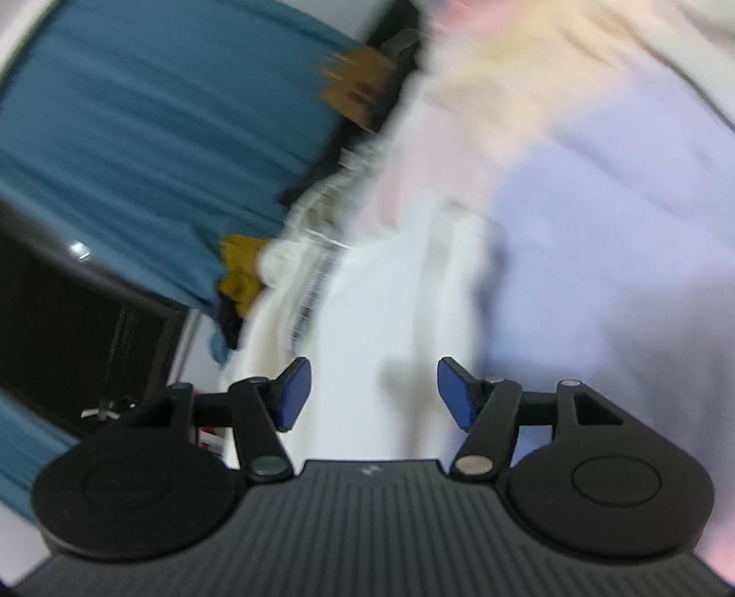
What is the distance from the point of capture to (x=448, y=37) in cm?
45.6

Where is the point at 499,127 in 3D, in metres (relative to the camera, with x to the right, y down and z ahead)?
(0.112, -0.145, 0.259)

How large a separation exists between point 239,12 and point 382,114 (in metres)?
1.276

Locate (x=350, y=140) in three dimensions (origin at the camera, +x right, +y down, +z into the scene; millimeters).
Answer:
(-80, -702, 1453)

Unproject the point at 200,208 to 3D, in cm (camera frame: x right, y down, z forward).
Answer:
(-72.5, -38.2, 136.8)

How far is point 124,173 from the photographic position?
120.6 centimetres

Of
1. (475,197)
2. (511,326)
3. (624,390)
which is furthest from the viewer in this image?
(475,197)

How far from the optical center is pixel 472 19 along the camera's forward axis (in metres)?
0.398

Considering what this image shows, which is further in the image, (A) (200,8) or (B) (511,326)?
(A) (200,8)

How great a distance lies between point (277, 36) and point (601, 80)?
177.1 centimetres

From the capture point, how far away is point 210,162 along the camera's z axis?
1353mm

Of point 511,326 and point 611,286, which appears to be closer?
point 611,286

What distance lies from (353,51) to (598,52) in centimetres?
131.4

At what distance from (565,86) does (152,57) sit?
1.821m

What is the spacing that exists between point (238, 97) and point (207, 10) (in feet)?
1.986

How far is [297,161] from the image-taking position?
4.864ft

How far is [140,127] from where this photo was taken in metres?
1.205

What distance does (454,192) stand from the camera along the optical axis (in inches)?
11.28

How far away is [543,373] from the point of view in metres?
0.154

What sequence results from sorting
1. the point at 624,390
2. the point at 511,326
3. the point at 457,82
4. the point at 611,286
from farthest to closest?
the point at 457,82 → the point at 511,326 → the point at 611,286 → the point at 624,390

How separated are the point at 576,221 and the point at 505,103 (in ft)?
0.514

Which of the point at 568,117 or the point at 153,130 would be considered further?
the point at 153,130

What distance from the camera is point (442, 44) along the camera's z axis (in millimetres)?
461
